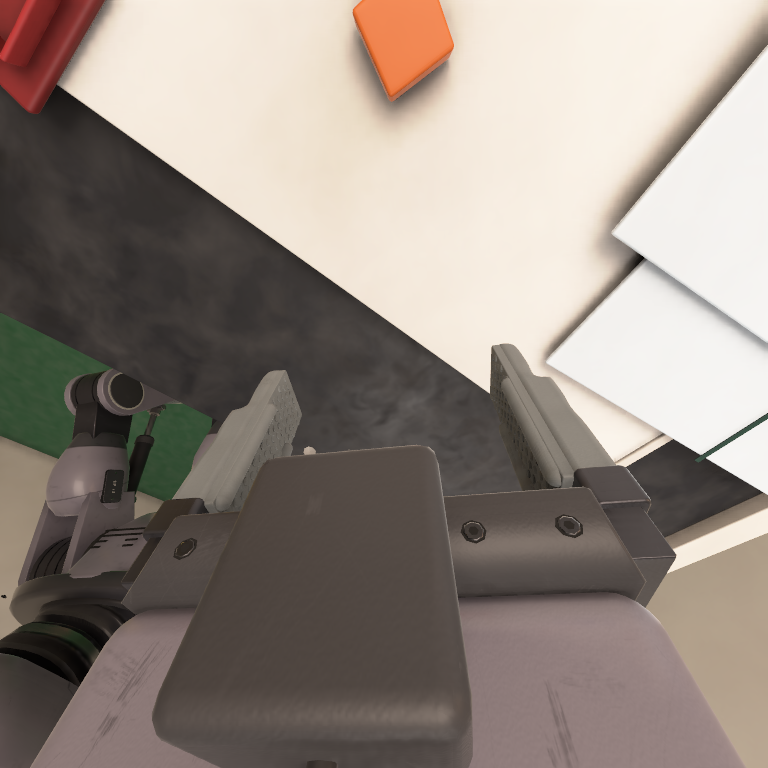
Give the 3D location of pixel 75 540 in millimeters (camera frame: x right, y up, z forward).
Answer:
(-556, -282, 590)

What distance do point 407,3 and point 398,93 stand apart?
0.03 m

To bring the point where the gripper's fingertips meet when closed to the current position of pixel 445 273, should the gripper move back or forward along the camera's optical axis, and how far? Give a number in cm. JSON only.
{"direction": "forward", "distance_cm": 8.3}

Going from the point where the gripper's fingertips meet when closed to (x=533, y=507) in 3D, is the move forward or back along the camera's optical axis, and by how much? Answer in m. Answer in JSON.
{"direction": "back", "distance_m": 0.092}

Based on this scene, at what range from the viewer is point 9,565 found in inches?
46.22

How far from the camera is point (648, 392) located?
27.8cm

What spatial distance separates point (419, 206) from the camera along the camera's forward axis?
0.22m

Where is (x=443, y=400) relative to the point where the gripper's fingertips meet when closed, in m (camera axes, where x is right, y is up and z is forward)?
(0.056, -0.017, 0.165)

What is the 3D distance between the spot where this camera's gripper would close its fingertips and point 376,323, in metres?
0.13

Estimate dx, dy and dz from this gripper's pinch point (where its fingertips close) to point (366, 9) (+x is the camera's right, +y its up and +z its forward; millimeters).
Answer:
(-11, 179, -1)

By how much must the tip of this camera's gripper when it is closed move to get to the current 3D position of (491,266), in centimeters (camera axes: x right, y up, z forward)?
(7.5, 8.4, 7.9)

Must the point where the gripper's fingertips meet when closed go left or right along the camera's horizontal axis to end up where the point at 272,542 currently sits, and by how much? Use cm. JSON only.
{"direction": "left", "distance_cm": 1.8}

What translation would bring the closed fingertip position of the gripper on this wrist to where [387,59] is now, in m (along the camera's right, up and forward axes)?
(-0.001, 0.164, 0.008)

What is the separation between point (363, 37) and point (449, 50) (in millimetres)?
43

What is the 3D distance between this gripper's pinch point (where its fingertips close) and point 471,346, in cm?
13.8

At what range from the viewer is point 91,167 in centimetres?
22.5

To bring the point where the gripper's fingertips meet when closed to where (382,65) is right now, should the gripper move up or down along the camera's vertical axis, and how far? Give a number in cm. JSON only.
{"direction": "up", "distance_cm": 16.2}

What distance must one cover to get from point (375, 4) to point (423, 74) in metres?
0.04

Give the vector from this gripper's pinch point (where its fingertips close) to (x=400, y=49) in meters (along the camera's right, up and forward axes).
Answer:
(0.006, 0.167, 0.006)

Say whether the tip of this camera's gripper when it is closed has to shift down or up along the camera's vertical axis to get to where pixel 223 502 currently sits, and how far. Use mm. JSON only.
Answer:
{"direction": "down", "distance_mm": 35}
